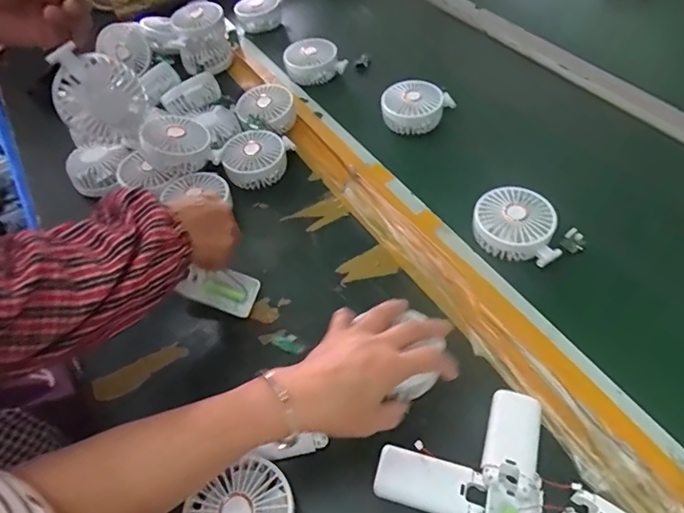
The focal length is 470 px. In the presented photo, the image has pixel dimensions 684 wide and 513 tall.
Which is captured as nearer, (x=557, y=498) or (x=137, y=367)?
(x=557, y=498)

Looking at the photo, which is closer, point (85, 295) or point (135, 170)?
point (85, 295)

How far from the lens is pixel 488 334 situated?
500 millimetres

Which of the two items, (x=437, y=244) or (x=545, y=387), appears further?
(x=437, y=244)

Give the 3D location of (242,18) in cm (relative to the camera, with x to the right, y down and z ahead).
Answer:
(-20.0, -47.9, 94.8)

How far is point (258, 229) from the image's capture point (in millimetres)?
629

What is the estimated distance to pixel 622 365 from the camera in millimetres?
494

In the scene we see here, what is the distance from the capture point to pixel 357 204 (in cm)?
64.4

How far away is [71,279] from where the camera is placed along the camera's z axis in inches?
12.73

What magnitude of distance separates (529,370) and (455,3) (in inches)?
30.17

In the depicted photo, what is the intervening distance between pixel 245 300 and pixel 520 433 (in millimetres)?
317

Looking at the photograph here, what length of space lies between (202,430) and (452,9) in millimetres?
896

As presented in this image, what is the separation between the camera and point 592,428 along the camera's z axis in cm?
42.2

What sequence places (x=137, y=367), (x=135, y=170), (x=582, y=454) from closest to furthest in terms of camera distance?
1. (x=582, y=454)
2. (x=137, y=367)
3. (x=135, y=170)

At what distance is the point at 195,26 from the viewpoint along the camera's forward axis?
795 mm

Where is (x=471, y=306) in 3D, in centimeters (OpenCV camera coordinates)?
(14.0, 5.5, 51.1)

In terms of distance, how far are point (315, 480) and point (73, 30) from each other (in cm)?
52.1

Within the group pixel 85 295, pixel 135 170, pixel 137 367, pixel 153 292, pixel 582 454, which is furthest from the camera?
pixel 135 170

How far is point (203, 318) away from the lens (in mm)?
545

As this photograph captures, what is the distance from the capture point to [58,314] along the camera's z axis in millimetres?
312

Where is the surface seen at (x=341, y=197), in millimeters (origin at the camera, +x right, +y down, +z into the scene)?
(0, -83, 662)

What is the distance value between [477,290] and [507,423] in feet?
0.461

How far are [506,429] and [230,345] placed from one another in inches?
12.23
